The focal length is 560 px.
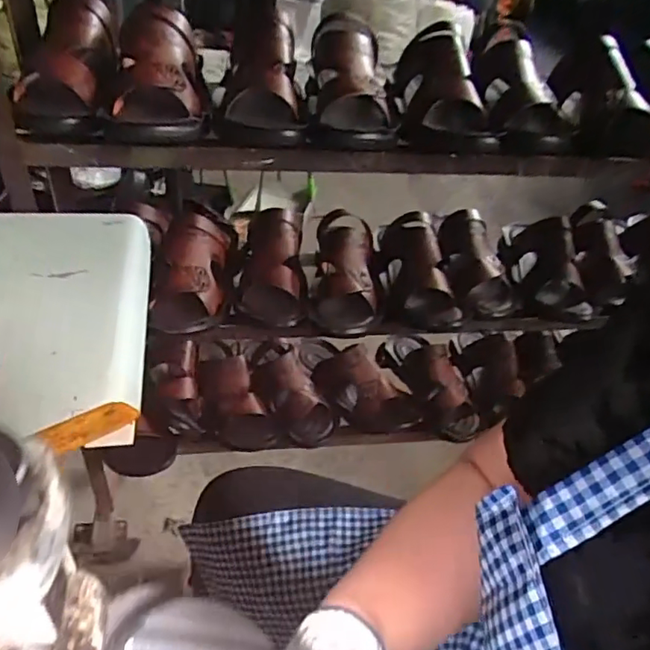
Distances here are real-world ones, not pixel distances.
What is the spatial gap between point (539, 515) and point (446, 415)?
825 millimetres

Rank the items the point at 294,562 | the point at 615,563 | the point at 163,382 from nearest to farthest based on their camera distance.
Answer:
the point at 615,563 < the point at 294,562 < the point at 163,382

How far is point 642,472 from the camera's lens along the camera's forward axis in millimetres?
237

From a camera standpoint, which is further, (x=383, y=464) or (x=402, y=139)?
(x=383, y=464)

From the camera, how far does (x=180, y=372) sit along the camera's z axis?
40.80 inches

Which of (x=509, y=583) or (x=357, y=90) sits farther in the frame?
(x=357, y=90)

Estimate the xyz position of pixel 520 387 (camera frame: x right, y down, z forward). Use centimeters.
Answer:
(39.2, 12.6, 112.0)

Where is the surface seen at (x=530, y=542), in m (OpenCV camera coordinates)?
(0.096, 0.101, 0.259)

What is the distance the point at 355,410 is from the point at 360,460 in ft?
1.426

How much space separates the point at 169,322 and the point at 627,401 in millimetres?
619

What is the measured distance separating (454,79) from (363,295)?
0.315m

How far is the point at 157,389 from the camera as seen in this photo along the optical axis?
0.980 meters

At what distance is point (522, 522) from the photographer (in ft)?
0.877

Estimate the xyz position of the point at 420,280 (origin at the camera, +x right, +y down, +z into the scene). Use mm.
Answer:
(149, -68, 874)

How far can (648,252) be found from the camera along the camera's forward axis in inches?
39.30

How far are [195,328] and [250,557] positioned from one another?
0.339 meters

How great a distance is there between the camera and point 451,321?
2.778ft

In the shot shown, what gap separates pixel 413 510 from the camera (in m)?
0.390

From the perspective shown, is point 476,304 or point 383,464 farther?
point 383,464

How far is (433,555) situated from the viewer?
0.346 metres

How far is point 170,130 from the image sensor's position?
0.634 metres

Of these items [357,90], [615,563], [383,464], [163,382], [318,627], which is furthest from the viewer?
[383,464]

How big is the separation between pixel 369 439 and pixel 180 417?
35.7 cm
